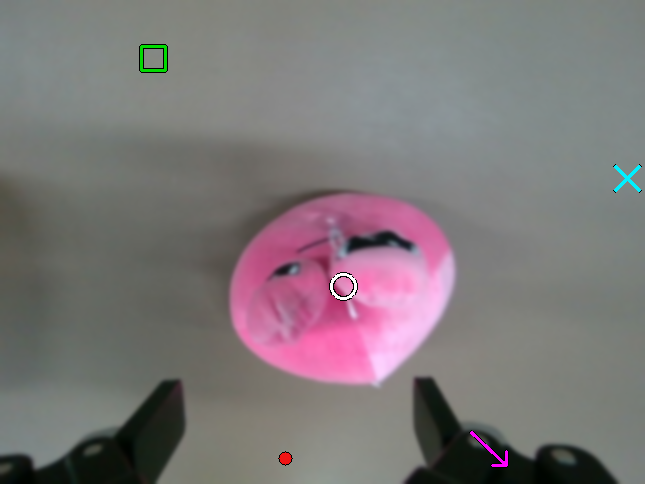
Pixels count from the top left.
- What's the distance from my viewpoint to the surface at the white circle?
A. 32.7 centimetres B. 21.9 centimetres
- B
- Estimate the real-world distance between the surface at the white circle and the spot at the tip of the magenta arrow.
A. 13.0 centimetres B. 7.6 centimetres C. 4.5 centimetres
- A
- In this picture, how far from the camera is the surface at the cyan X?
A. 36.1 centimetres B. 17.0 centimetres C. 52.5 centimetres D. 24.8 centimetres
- A
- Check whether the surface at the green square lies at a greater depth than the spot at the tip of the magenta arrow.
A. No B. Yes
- B
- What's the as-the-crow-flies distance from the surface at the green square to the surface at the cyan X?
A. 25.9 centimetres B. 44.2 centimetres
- B
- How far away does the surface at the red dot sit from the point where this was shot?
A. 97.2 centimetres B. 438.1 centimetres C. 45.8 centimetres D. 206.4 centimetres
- C
